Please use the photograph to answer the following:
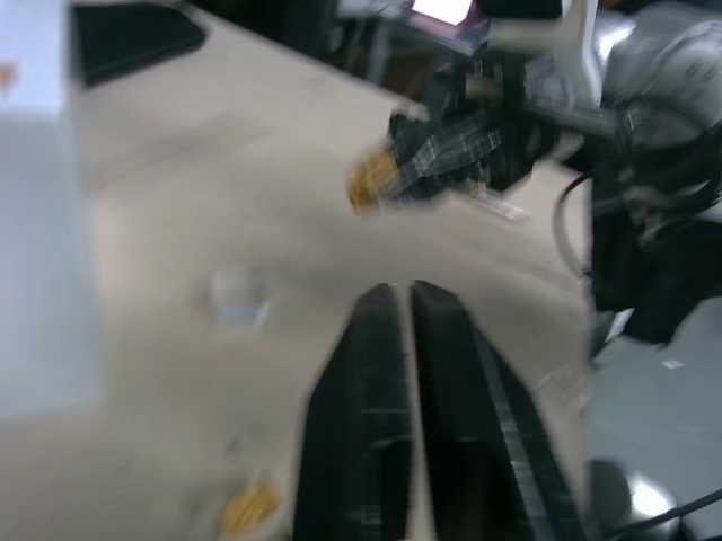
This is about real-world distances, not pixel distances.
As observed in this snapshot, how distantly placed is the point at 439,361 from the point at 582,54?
17.0 centimetres

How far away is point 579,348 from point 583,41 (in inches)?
9.73

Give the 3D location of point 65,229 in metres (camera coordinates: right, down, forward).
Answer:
(-0.099, -0.014, 0.148)

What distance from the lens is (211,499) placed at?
19.5 centimetres

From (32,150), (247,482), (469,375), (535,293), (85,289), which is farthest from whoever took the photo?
(535,293)

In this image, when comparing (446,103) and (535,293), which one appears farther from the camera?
(535,293)

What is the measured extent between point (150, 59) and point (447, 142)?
1.568ft

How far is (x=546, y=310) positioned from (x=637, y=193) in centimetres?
12.2

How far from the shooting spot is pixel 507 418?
2.48 inches

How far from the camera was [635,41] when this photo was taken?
21.8 cm

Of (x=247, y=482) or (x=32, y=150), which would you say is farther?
(x=247, y=482)

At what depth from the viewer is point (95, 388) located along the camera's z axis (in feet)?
0.699

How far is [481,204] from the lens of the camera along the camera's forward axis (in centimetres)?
48.9

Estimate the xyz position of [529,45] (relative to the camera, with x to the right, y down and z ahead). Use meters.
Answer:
(0.070, -0.094, 0.183)

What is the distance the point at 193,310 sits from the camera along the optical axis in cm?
27.1

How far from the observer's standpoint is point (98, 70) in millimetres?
438

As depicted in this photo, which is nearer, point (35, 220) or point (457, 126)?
point (35, 220)

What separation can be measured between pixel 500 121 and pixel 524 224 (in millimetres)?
318

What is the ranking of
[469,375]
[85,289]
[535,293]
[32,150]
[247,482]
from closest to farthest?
[469,375]
[32,150]
[85,289]
[247,482]
[535,293]

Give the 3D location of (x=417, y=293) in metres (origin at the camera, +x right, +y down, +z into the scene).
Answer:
(0.011, 0.005, 0.090)

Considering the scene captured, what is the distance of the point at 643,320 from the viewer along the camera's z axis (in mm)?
866

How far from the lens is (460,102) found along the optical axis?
0.197 meters

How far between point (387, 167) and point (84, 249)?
0.372 feet
